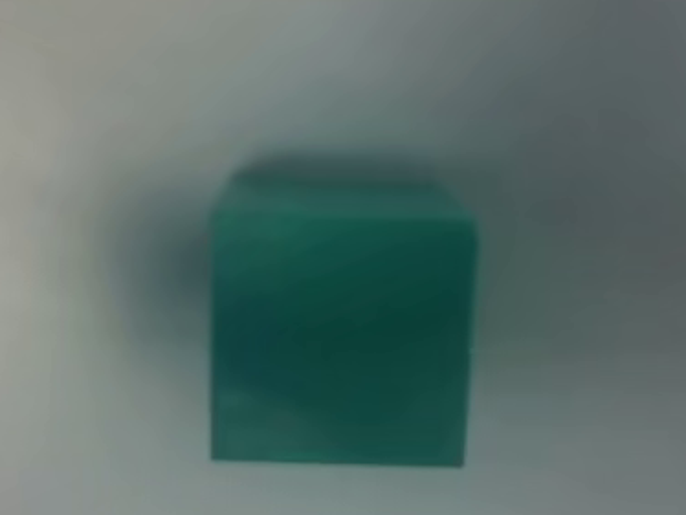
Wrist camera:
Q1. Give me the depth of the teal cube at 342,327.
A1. 174 mm.

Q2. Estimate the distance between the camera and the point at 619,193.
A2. 211 mm.

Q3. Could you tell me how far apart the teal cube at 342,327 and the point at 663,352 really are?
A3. 75 mm.

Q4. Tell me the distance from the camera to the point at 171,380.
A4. 216 mm.

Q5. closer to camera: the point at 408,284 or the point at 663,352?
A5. The point at 408,284.

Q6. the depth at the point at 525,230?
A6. 212 mm.

